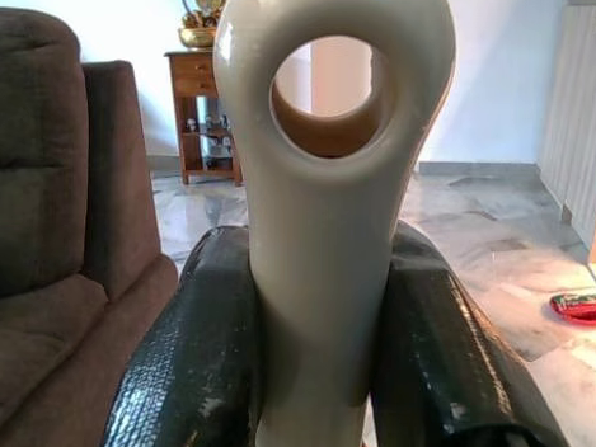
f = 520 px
- Does the camera see point (392, 169) from a shorter distance than point (97, 286)?
- Yep
- Does the camera see point (296, 290) from a shorter distance than point (126, 73)?
- Yep
